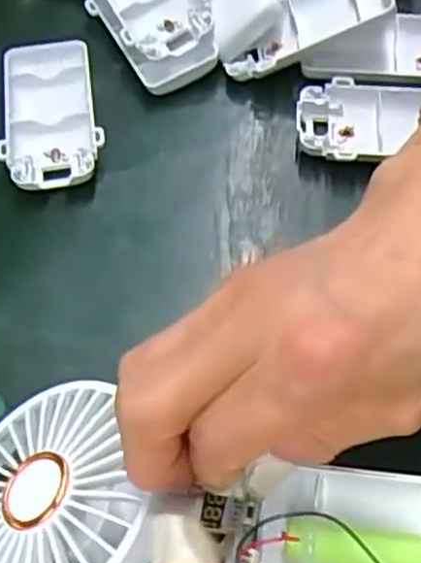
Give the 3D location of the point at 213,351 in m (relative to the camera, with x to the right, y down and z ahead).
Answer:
(0.001, 0.019, 0.194)

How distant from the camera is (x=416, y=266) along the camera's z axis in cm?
20.1

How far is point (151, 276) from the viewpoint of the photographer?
0.346 meters

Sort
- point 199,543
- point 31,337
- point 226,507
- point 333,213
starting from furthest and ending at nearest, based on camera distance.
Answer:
point 333,213 → point 31,337 → point 226,507 → point 199,543

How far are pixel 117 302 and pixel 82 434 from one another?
0.323 feet

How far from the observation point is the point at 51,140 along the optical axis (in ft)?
1.254

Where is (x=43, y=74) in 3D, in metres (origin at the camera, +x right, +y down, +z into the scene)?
(-0.092, -0.114, 0.402)

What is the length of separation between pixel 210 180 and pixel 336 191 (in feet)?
0.217

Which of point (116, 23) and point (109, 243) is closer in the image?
point (109, 243)

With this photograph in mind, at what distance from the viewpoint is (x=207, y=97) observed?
409 millimetres

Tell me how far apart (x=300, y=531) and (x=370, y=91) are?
0.250m

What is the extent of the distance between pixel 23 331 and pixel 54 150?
10.2 cm

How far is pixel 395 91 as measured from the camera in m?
0.386

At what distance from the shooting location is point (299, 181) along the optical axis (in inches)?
14.92

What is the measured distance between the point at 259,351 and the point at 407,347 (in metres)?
0.039

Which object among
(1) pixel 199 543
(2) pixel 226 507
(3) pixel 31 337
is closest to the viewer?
(1) pixel 199 543

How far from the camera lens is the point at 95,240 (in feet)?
1.164

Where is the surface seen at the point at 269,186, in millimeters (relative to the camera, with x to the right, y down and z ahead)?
(30, -48, 371)

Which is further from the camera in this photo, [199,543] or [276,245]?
[276,245]

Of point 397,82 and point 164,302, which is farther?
point 397,82

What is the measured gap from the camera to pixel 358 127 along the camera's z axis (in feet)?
1.272

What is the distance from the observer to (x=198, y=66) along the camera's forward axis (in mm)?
396

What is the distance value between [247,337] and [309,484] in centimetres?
7.0
